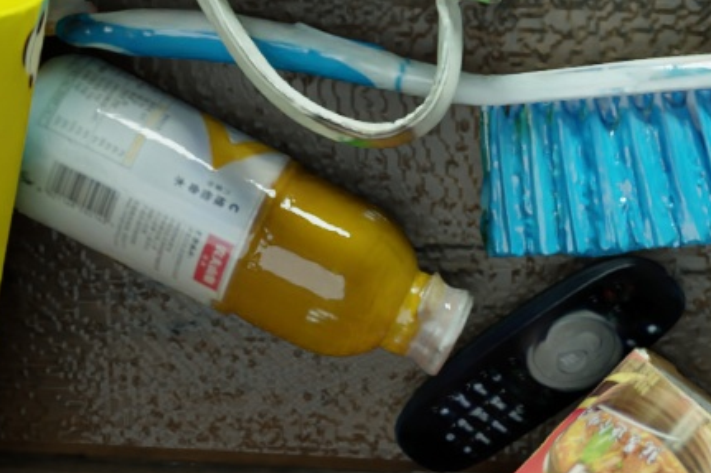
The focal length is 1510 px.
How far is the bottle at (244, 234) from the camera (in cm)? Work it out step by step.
Edge pixels: (30, 121), (461, 335)
Real span ≈ 19.0 cm
Span in pixels = √((461 − 30)² + (335 − 121)²) = 481 px
Distance = focal length × real span / span in pixels = 1510 × 19.0 / 481 = 59.6 cm
